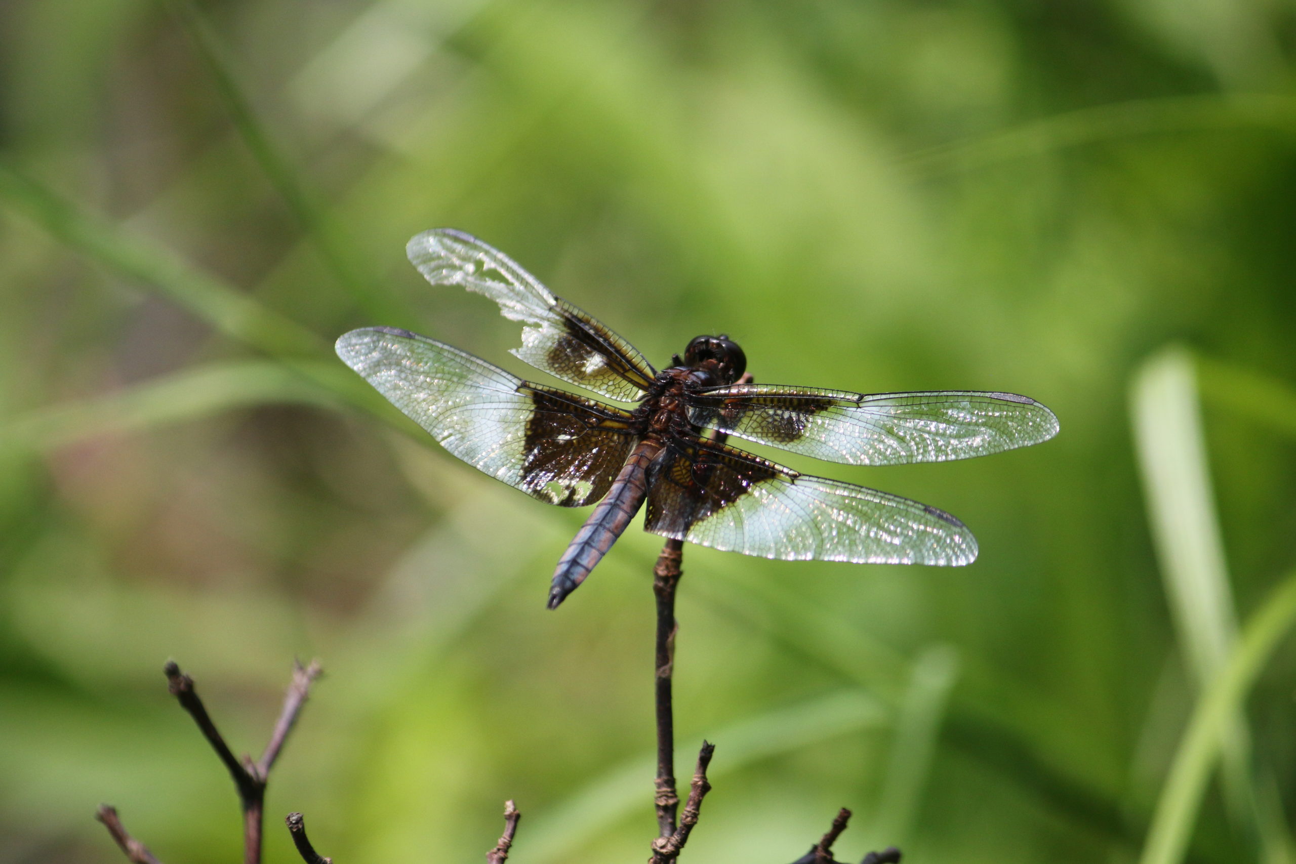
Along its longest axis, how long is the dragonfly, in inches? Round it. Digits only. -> 3
